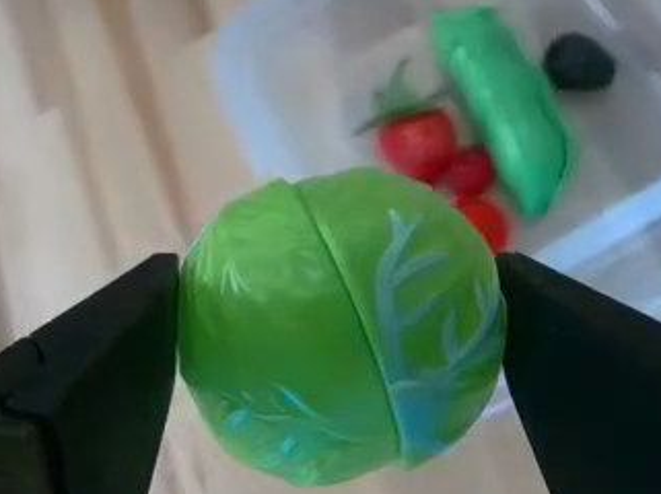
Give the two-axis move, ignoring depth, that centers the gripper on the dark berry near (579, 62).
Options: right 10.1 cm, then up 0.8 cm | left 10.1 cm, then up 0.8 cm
right 10.1 cm, then up 0.8 cm
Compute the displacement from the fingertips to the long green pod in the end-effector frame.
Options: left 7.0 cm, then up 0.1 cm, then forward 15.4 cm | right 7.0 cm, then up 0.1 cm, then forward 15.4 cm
right 7.0 cm, then up 0.1 cm, then forward 15.4 cm
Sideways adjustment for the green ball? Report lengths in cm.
Left 0.3 cm
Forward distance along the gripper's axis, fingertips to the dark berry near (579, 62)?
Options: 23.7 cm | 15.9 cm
15.9 cm
